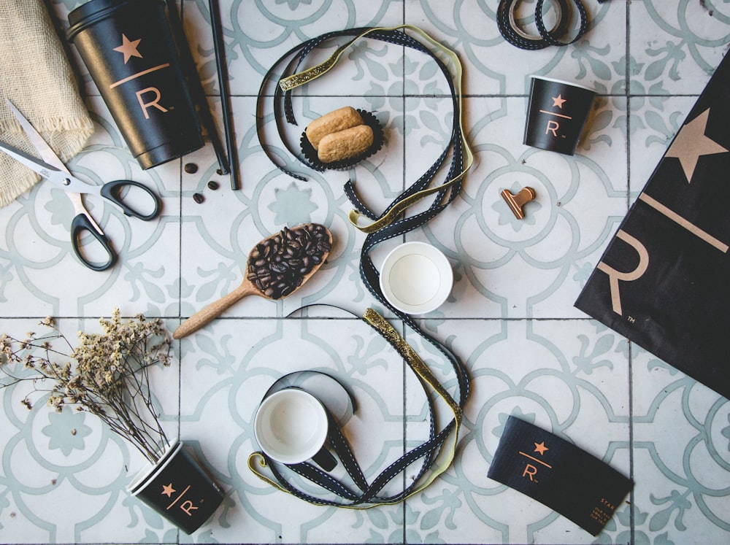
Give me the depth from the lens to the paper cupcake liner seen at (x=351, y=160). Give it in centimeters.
59.5 cm
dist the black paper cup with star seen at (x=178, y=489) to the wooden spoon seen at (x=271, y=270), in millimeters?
199 mm
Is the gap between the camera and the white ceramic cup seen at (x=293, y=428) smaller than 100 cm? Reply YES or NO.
YES
